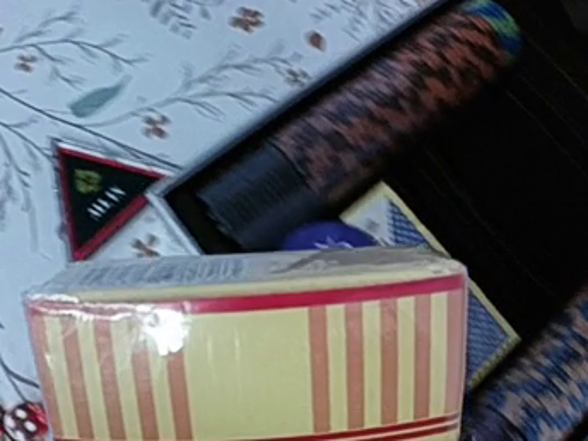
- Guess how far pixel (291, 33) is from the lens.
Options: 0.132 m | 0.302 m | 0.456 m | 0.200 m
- 0.302 m
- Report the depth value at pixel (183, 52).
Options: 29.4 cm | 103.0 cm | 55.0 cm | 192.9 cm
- 29.4 cm
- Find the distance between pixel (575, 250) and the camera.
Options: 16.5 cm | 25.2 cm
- 25.2 cm
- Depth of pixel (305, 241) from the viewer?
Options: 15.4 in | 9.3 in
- 9.3 in
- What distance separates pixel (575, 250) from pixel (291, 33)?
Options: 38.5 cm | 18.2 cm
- 18.2 cm
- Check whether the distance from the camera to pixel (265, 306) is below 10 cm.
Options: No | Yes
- Yes
